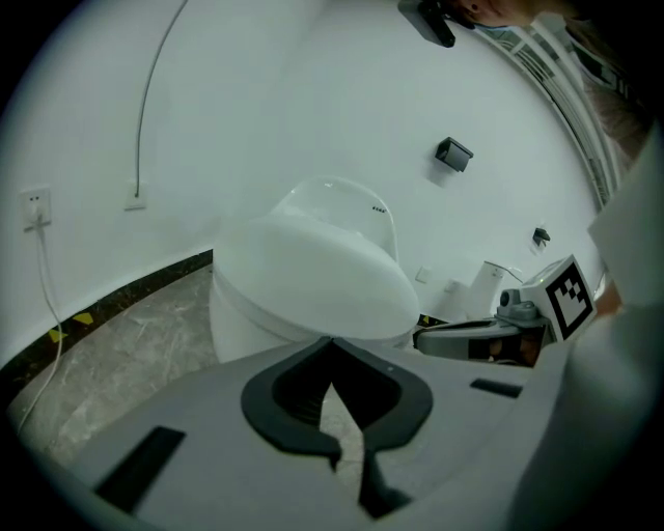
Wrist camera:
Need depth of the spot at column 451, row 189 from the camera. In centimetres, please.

73.6

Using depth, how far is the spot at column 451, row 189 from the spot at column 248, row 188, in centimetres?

121.0

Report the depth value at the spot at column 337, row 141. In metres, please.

0.721

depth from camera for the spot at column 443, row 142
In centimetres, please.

62.1

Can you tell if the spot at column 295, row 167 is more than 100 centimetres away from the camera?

nope

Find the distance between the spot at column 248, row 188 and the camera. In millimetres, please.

830

